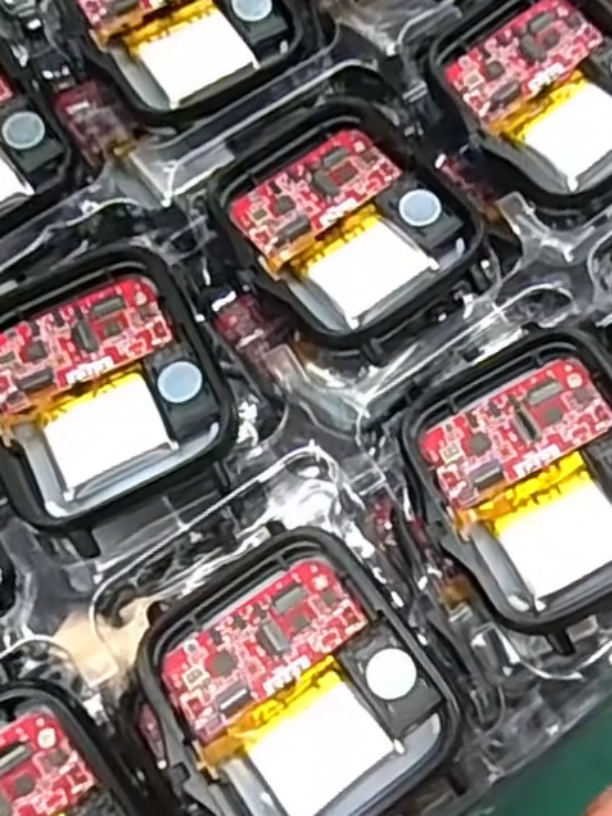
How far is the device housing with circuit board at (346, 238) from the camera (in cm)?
16.1
